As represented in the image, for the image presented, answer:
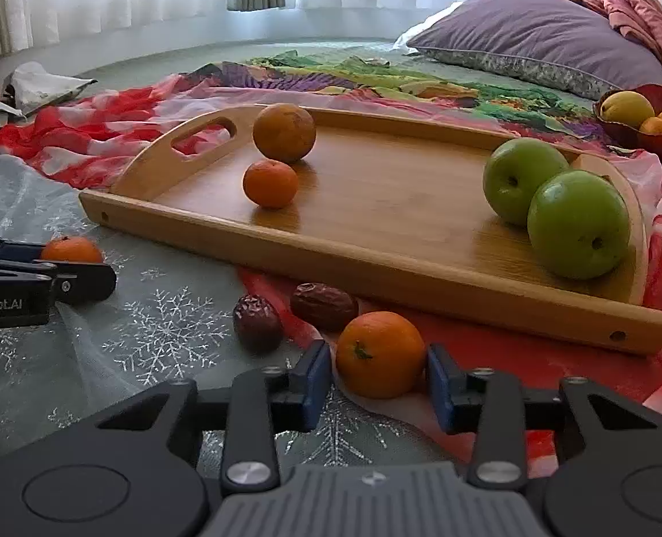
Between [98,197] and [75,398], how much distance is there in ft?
0.52

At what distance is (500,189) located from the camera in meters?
0.24

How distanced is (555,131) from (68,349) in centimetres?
53.7

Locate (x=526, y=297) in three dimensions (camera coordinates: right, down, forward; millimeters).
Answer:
(84, 13, 172)

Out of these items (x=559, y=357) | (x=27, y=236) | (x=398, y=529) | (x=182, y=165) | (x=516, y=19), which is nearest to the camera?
(x=398, y=529)

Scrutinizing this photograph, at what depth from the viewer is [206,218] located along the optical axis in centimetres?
23.3

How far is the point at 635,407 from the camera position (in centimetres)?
6.6

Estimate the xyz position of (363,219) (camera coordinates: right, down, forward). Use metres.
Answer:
(0.020, -0.031, 0.266)

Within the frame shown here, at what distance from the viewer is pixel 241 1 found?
1519 millimetres

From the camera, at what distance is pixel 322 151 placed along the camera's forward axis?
0.37 metres

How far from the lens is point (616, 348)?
0.544 feet

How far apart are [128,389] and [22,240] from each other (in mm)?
191

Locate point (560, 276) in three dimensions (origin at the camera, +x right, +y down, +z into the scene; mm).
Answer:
(124, 6, 209)

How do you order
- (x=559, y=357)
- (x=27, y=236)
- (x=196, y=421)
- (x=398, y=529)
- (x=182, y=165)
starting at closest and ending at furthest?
(x=398, y=529)
(x=196, y=421)
(x=559, y=357)
(x=27, y=236)
(x=182, y=165)

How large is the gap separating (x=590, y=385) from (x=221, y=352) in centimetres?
14.8

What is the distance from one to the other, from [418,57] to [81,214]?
3.310 feet

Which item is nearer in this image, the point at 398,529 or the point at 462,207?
the point at 398,529

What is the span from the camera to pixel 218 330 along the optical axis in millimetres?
194

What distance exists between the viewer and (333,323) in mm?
187

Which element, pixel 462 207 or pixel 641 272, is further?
pixel 462 207

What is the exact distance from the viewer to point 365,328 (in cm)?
13.9

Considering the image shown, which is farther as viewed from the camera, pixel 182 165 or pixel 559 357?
pixel 182 165

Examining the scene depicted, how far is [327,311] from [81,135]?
0.40 meters
